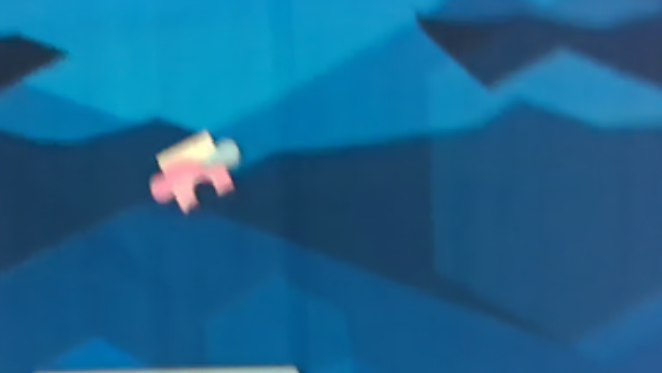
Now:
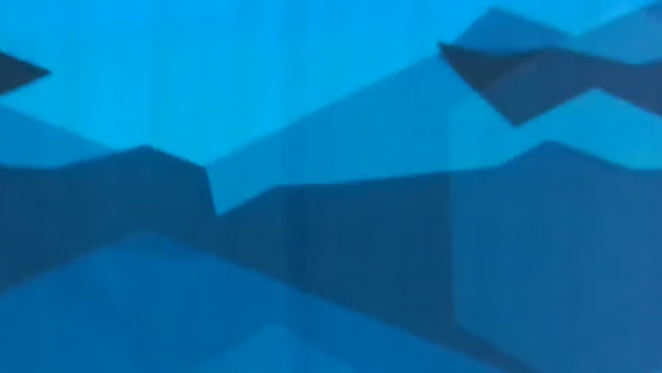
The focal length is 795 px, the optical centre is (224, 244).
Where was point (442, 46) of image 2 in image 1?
[419, 18]
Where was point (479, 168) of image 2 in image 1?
[457, 129]
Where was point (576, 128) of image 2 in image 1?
[546, 89]
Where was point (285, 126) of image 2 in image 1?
[279, 97]
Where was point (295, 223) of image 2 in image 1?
[291, 184]
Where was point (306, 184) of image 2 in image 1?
[300, 149]
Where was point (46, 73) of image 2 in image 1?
[65, 54]
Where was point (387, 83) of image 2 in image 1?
[371, 55]
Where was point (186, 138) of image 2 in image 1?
[191, 111]
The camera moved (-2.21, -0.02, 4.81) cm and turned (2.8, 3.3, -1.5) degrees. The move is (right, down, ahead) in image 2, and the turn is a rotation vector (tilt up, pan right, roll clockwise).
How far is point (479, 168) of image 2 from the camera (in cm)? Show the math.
Match in image 1: (457, 129)
Lens distortion: small
Without the rotation = (457, 129) rotated by (-2.8, -3.3, 1.5) degrees = (409, 175)
Disparity in x = 409 − 479 = -70 px
Pixels from centre = 409 − 224 = 185 px
Depth = (focal length × move right − pixels from centre × move ahead) / disparity = (795 × (-2.21) − 185 × 4.81) / (-70) = (-1756.95 − 889.85) / (-70) = -2646.8 / (-70) = 37.8 cm
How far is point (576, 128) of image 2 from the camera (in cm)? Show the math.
Match in image 1: (546, 89)
Lens distortion: small
Without the rotation = (546, 89) rotated by (-2.8, -3.3, 1.5) degrees = (495, 139)
Disparity in x = 495 − 576 = -81 px
Pixels from centre = 495 − 224 = 271 px
Depth = (focal length × move right − pixels from centre × move ahead) / disparity = (795 × (-2.21) − 271 × 4.81) / (-81) = (-1756.95 − 1303.51) / (-81) = -3060.46 / (-81) = 37.8 cm
